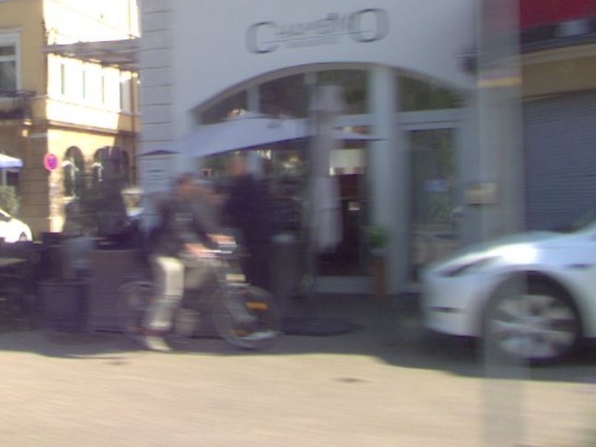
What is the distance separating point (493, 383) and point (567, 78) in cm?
391

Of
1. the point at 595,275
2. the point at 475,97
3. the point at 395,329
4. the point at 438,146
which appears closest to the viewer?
the point at 595,275

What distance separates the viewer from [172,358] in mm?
8519

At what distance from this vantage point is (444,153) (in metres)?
14.1

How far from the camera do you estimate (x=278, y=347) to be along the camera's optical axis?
912 cm

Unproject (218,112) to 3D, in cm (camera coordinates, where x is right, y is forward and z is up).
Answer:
(-138, 1513, 183)

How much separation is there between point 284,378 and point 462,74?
6270 mm

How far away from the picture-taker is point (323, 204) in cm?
987

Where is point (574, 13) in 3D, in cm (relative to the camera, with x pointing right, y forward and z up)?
(278, 999, 210)

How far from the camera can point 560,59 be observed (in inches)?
401

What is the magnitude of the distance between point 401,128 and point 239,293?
202 inches

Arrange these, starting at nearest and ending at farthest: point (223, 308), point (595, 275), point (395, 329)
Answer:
point (595, 275)
point (223, 308)
point (395, 329)

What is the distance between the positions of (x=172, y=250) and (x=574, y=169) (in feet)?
15.0

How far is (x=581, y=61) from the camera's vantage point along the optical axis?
32.9 ft

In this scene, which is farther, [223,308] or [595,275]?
[223,308]

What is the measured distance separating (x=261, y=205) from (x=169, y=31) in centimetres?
537

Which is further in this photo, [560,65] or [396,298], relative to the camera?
[396,298]

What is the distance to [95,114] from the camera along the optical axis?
3491 cm

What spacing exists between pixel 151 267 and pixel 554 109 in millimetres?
4862

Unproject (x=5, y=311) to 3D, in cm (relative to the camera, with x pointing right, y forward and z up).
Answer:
(-400, 1164, -119)

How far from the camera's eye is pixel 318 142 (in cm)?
981

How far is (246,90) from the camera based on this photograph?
1371cm

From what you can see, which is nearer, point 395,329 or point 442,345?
point 442,345
